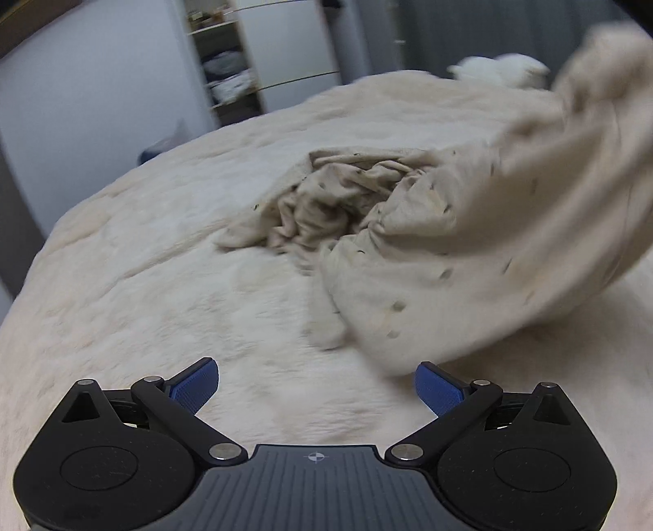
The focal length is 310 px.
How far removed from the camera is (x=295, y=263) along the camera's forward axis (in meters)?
0.347

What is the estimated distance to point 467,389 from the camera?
89mm

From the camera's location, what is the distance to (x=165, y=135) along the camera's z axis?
1.787 meters

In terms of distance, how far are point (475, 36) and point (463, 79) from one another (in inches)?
10.61

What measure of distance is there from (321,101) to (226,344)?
111.7cm

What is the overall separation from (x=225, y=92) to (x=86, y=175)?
1.232m

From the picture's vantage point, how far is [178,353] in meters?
0.274

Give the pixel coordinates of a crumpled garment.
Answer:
[408,229]

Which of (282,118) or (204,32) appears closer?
(282,118)

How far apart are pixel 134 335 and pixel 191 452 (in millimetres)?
330

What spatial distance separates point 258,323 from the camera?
28.4cm

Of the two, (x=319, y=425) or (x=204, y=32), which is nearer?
(x=319, y=425)

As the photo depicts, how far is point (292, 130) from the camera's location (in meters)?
1.013

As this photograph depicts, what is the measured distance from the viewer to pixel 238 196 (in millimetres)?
592

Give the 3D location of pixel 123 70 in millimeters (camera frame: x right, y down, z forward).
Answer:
(-1366, -1414, 1420)

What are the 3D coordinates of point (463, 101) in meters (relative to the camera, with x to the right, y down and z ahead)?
(0.483, -0.571, 0.809)

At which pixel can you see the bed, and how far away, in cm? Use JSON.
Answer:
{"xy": [172, 286], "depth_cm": 38.0}

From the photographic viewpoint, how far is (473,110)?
75.2 cm

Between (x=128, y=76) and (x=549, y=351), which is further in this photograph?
(x=128, y=76)
